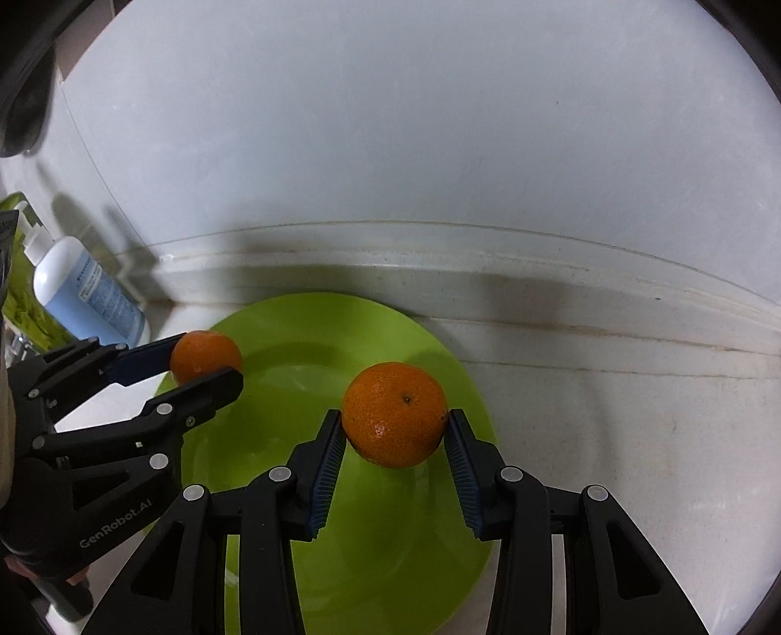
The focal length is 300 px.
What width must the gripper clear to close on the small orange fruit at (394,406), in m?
Approximately 0.039 m.
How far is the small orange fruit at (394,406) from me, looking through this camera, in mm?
Approximately 101 mm.
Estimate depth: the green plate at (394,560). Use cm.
Approximately 11.2 cm.
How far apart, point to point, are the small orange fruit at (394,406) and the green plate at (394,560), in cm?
Approximately 8.1 cm.
